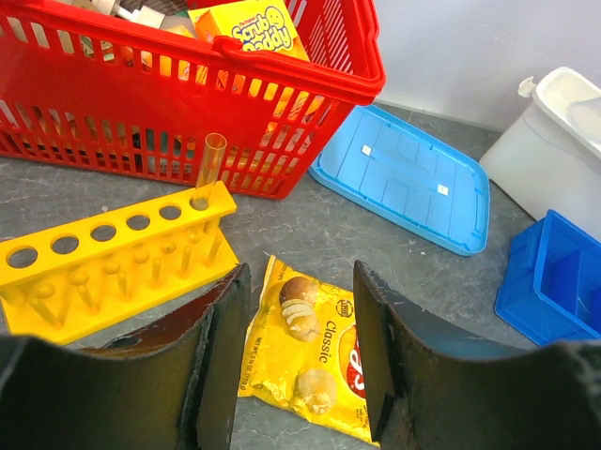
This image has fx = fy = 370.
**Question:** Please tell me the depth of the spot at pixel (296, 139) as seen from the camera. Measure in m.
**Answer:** 0.421 meters

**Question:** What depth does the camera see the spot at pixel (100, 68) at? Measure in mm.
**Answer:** 321 millimeters

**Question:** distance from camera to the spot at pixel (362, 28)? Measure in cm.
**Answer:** 40.3 centimeters

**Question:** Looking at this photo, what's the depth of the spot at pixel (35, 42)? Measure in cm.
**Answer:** 29.7 centimeters

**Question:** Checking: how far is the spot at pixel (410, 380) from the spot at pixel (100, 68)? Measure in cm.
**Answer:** 36.4 centimeters

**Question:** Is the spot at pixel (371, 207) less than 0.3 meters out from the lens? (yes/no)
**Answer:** no

